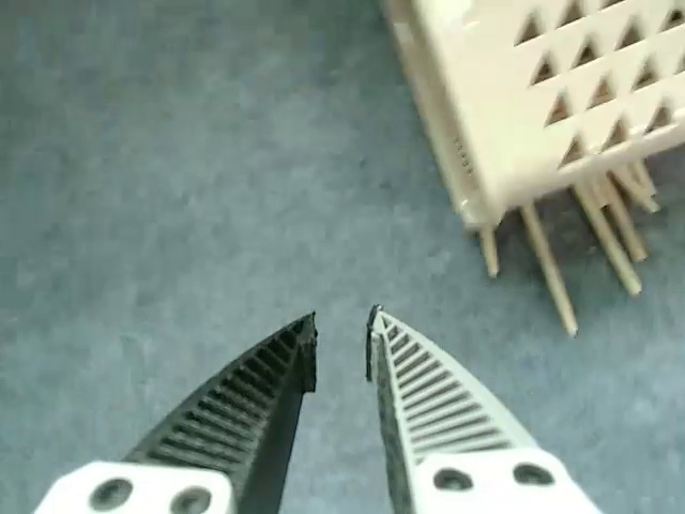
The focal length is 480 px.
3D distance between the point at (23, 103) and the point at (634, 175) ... 341 millimeters
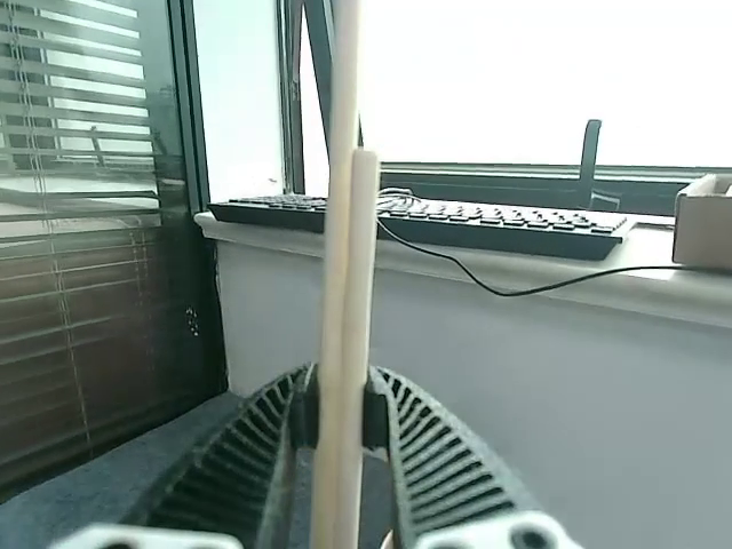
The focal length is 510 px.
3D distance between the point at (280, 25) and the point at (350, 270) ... 744 millimeters
